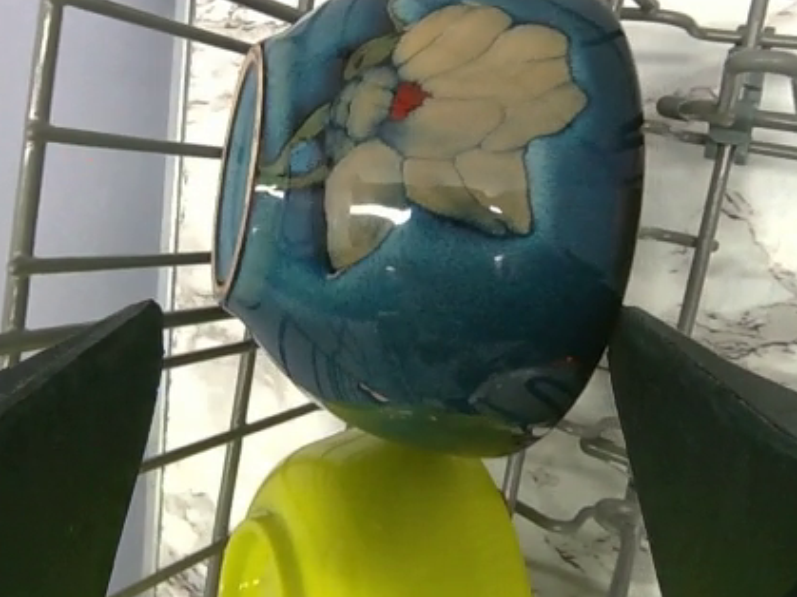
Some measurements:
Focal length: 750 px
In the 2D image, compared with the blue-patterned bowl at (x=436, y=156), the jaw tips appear lower.
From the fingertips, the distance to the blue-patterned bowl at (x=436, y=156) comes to 4.2cm.
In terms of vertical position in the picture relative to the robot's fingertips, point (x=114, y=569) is further down.
